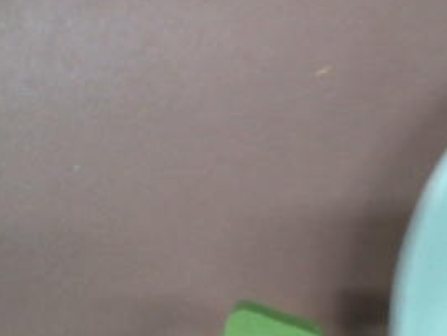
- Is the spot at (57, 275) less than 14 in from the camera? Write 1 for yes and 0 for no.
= 1
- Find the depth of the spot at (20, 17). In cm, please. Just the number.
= 23.1
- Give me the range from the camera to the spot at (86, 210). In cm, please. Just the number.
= 23.0
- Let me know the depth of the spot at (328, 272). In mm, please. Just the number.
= 214
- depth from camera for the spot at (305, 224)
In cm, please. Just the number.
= 21.5
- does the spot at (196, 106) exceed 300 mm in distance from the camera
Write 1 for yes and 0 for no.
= 0
